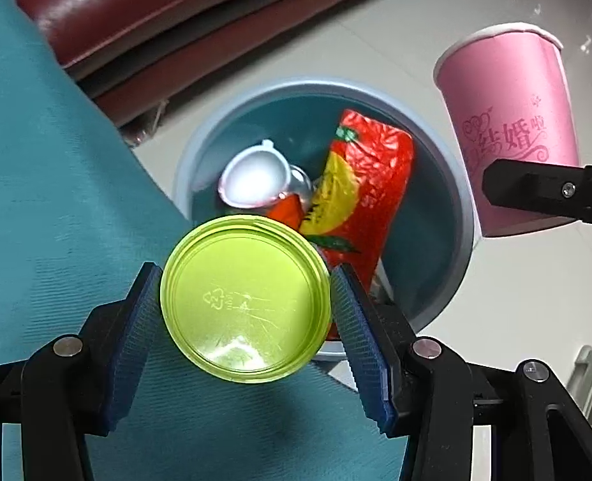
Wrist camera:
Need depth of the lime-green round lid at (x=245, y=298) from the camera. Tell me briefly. Looks like 122 millimeters.
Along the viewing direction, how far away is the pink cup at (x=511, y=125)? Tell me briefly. 140 millimeters, roughly.
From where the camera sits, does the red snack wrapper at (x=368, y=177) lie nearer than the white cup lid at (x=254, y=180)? yes
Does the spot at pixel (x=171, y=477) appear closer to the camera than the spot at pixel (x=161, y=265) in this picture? yes
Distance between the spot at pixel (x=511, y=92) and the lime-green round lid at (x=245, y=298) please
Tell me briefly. ~132 millimeters
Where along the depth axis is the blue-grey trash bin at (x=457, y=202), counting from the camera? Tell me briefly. Around 301 millimeters.
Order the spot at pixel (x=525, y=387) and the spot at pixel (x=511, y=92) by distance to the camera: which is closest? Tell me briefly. The spot at pixel (x=525, y=387), I think.
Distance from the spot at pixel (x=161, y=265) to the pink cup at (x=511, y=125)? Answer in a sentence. It's about 170 millimeters.
